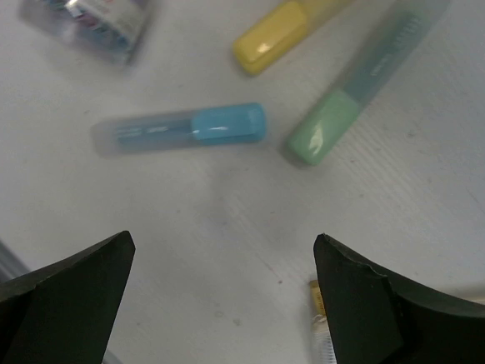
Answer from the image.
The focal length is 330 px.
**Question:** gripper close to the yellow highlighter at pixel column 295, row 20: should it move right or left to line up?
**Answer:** right

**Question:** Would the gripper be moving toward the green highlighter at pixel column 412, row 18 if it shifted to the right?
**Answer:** Yes

